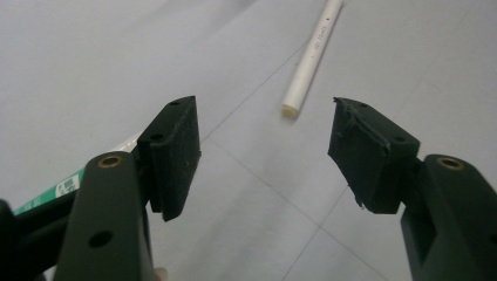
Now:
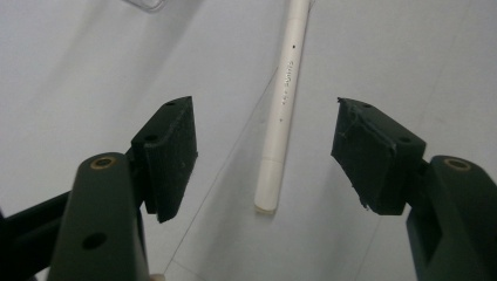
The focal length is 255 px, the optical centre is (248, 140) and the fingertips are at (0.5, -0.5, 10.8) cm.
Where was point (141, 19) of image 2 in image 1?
out of view
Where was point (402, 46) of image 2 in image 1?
[408, 37]
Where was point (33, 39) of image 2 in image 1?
out of view
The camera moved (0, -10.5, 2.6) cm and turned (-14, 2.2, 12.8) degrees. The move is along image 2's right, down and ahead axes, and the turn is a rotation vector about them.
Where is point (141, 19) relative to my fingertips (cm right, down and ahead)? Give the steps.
Match in image 1: out of view, so can't triangulate
Estimated depth ≈ 17.8 cm
Right of the camera ≈ -7.6 cm
Down from the camera ≈ -8.6 cm
From the fingertips = (right, down, depth) - fingertips = (-7.6, -8.6, 17.8) - (0.5, -0.5, 10.8) = (-8.1, -8.1, 7.0) cm
Between the fingers? no
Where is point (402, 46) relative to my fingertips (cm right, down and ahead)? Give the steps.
Match in image 1: (408, 37)
Lens distortion: small
With the camera's turn undone = (408, 37) rotated by (14, -2.2, -12.8) degrees = (382, -80)
Shift in y = -80 - 46 = -126 px
Pixels from centre = -80 - 140 = -220 px
Depth = (focal length * move down - pixels from centre * move ahead) / shift = (255 * (-10.5) - (-220) * 2.6) / (-126) = (-2677.5 - (-572)) / (-126) = -2105.5 / (-126) = 16.7 cm
Right of the camera ≈ 10.2 cm
Down from the camera ≈ -6.3 cm
From the fingertips = (right, down, depth) - fingertips = (10.2, -6.3, 16.7) - (0.5, -0.5, 10.8) = (9.7, -5.8, 5.9) cm
Between the fingers? no
